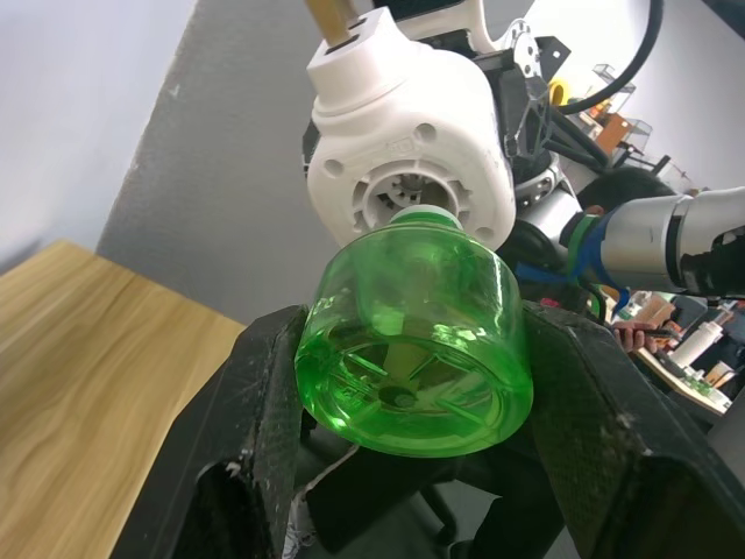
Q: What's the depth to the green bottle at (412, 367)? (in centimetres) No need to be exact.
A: 8 cm
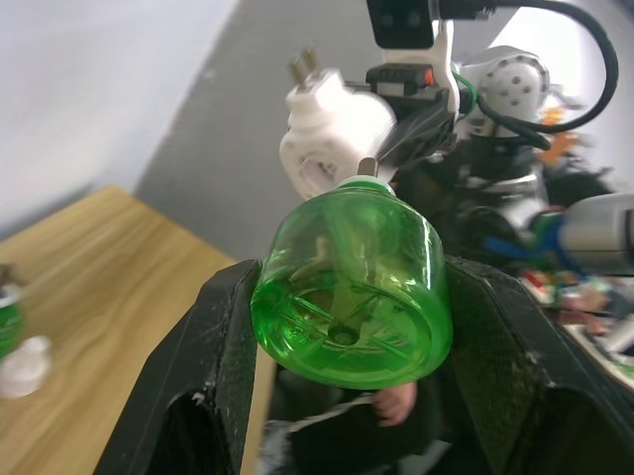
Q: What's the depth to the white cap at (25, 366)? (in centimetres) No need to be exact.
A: 27 cm
